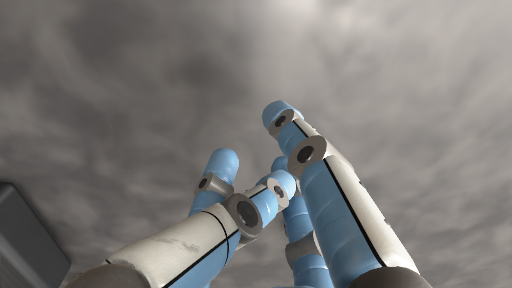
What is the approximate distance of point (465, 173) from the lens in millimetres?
240

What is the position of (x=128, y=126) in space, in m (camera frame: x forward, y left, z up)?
(0.206, 0.100, 0.014)

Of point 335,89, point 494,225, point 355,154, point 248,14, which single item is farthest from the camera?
point 494,225

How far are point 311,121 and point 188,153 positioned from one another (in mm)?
105

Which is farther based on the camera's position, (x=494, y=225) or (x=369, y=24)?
(x=494, y=225)

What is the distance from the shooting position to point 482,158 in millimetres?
230

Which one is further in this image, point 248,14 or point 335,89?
point 335,89

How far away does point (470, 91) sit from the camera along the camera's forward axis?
0.192m

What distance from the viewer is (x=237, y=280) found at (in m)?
0.348

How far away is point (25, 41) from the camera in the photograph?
0.550 feet

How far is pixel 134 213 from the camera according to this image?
0.874 feet

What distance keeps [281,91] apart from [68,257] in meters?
0.320

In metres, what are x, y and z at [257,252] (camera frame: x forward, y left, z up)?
(0.310, -0.002, -0.128)

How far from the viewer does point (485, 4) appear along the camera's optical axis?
0.159 metres

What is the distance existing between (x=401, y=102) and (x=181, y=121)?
167 millimetres

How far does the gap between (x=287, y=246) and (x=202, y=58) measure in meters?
0.129

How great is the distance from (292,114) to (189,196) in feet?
0.598

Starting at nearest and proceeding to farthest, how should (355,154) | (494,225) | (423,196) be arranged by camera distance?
(355,154), (423,196), (494,225)

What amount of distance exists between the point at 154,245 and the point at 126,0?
15.7 cm

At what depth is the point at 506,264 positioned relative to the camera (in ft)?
1.094

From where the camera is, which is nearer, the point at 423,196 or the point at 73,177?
the point at 73,177

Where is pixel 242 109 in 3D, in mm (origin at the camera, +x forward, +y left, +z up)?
(198, 10, 26)

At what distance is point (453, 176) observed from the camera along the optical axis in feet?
0.794
